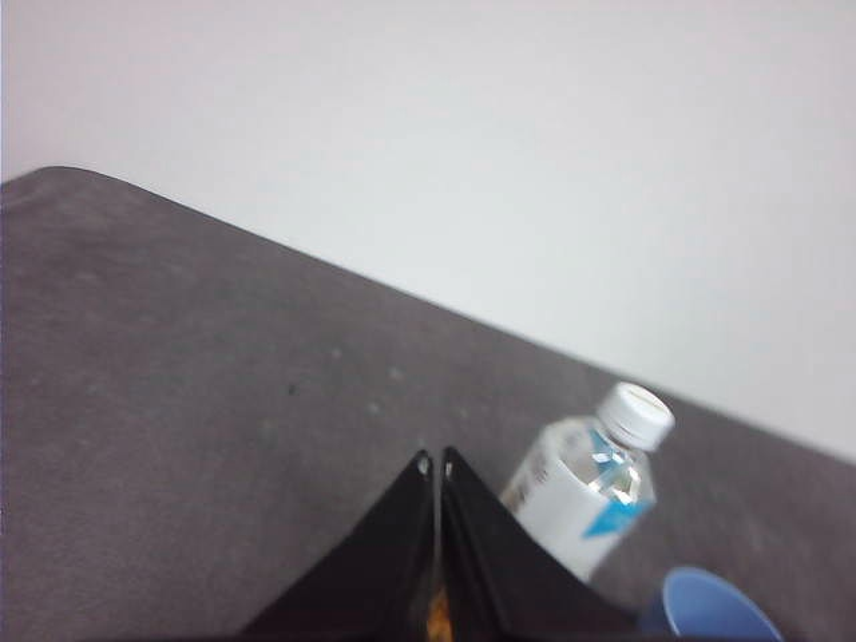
Input: How far ahead of the fingertips, along the approach axis, is the jasmine bottle in millimeters?
Output: ~139 millimetres.
Input: pointing at the jasmine bottle: required horizontal and vertical move
Answer in millimeters.
Output: 71 millimetres to the right; 107 millimetres down.
